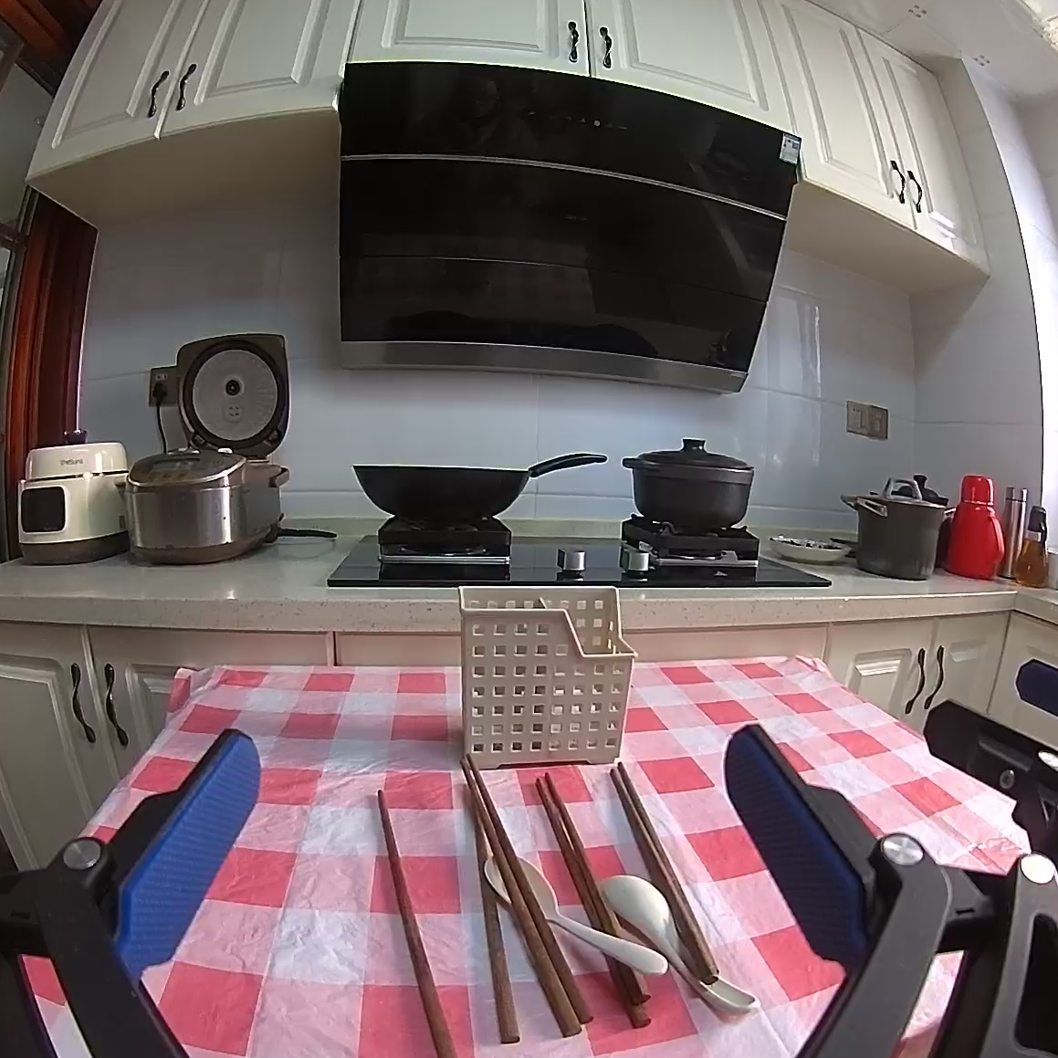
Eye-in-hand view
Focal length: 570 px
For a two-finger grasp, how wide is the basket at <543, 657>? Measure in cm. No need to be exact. 14 centimetres
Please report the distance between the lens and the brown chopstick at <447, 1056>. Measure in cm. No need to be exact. 19 centimetres
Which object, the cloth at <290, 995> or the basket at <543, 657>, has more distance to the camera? The basket
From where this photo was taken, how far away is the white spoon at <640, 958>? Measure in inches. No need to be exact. 9 inches
